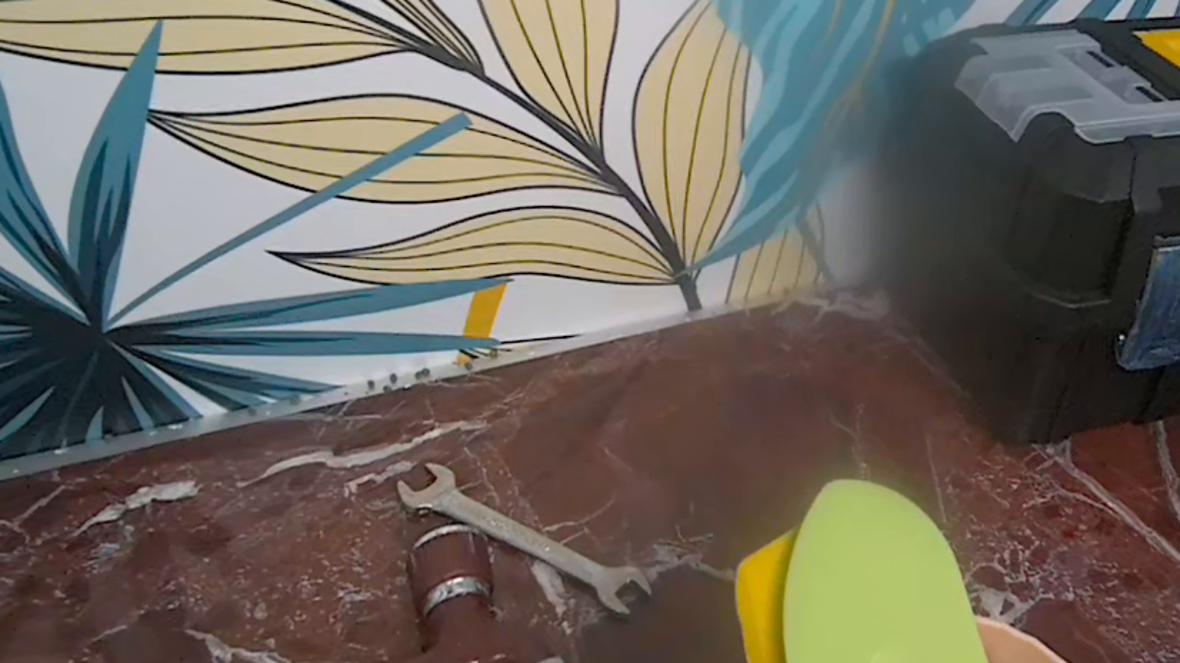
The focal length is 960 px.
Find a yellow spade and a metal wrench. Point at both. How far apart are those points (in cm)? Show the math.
Yellow spade: pixel (863, 640), depth ~ 31.9 cm
Metal wrench: pixel (435, 497), depth ~ 50.7 cm
Offset in the image plane ~ 20.1 cm
Depth offset = 50.7 - 31.9 = 18.8 cm
Total distance = sqrt(offset in the image plane**2 + depth offset**2) = sqrt(20.1**2 + 18.8**2) = 27.5 cm
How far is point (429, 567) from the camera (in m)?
0.442
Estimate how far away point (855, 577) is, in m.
0.317
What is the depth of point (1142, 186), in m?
0.490
